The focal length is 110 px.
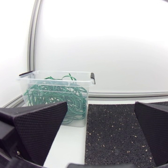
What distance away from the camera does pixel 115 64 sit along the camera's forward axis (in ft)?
1.960

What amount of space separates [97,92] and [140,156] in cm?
47.5

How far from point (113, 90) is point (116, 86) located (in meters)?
0.032

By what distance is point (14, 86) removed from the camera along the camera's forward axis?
483 millimetres

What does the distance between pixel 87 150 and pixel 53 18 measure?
68.3 centimetres

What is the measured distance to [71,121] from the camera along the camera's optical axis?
361 mm

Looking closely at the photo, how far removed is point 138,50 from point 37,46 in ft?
2.102

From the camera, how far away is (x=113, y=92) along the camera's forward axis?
63.2 cm

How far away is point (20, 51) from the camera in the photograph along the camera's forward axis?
1.650ft

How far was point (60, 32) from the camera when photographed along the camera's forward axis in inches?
22.59

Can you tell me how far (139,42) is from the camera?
0.547 m

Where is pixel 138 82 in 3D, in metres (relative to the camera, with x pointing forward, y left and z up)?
(0.614, -0.346, 0.004)

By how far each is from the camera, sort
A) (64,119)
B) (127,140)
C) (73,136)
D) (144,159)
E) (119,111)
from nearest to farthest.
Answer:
1. (144,159)
2. (127,140)
3. (73,136)
4. (64,119)
5. (119,111)

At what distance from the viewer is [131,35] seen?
1.775ft

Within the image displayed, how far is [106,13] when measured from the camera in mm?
519

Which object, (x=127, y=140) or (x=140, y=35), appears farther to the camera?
(x=140, y=35)

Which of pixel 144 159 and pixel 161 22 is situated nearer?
pixel 144 159

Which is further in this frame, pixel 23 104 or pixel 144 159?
pixel 23 104

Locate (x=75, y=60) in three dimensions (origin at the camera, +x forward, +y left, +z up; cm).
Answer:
(61.1, 5.3, 13.7)

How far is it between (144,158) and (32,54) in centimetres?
71.4

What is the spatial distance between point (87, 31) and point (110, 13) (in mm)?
181

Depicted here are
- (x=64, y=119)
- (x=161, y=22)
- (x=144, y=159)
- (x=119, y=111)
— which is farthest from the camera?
(x=161, y=22)

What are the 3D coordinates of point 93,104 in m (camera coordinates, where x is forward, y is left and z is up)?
(0.521, -0.046, -0.104)
